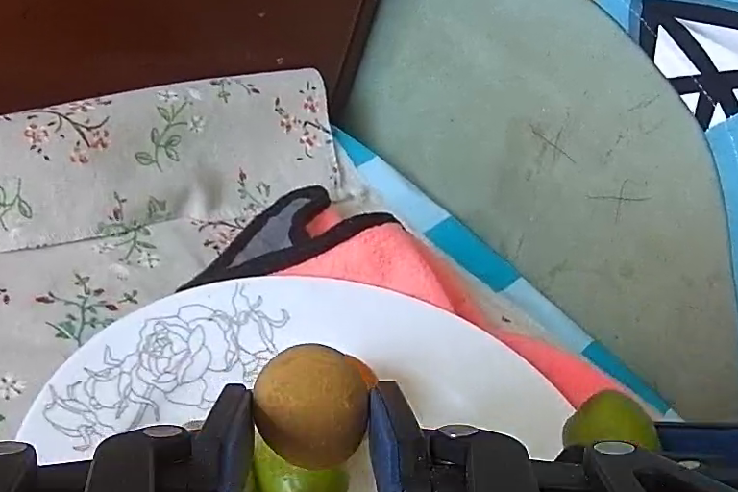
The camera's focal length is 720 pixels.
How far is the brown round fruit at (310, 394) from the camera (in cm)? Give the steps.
Real size ≈ 2.6 cm
Edges: (310, 344), (310, 469)
Size in pixels = 469 − 344 = 125 px
Depth = focal length × real size / size in pixels = 720 × 2.6 / 125 = 15.0 cm
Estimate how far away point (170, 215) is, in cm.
34.4
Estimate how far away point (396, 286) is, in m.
0.291
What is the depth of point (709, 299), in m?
0.306
